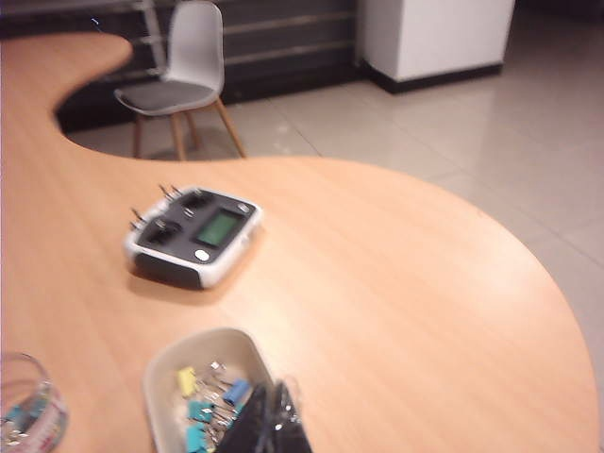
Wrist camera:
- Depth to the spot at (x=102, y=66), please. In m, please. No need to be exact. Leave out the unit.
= 1.47
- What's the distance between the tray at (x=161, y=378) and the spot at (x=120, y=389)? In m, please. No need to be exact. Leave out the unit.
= 0.06
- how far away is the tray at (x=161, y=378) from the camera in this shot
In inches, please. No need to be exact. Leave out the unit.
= 17
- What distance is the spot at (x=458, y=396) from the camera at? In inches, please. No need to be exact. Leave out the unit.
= 17
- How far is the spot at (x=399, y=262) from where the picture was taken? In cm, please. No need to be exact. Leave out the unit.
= 60
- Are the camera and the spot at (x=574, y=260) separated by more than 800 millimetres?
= Yes
